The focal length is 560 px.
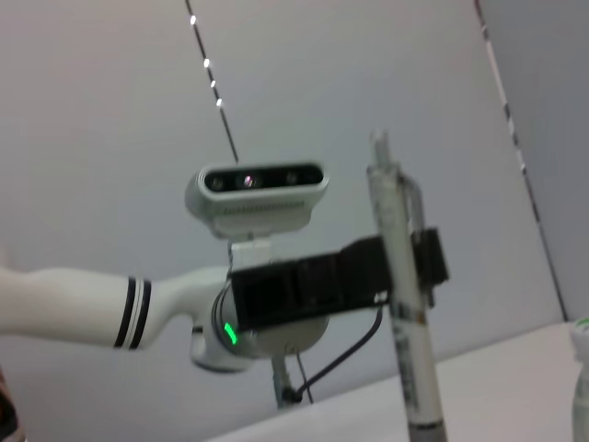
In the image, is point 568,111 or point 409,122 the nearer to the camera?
point 568,111

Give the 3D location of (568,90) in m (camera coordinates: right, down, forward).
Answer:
(0.319, -0.157, 0.671)

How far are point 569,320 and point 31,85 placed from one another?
0.83 meters

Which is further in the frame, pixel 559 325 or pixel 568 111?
pixel 559 325

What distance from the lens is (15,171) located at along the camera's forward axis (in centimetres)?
75.2

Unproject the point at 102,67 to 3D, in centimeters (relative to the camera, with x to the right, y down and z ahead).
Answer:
(-26.9, -21.0, 76.3)

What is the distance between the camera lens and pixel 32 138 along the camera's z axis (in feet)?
2.47

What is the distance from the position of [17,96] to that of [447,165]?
0.60 metres

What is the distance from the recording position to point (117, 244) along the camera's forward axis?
772mm

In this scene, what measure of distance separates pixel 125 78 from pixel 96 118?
0.221ft

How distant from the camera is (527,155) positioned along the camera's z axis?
80.1 cm

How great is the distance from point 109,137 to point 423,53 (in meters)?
0.46

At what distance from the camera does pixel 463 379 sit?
731mm

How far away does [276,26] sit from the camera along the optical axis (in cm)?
78.8

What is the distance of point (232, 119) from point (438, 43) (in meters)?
0.32

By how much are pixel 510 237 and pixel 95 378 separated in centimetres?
62.7

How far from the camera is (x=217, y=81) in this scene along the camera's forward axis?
78.3cm

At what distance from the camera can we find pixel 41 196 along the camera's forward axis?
0.76m

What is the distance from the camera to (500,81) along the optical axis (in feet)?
2.66

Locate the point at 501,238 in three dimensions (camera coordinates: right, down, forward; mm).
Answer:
(296, 23, 826)
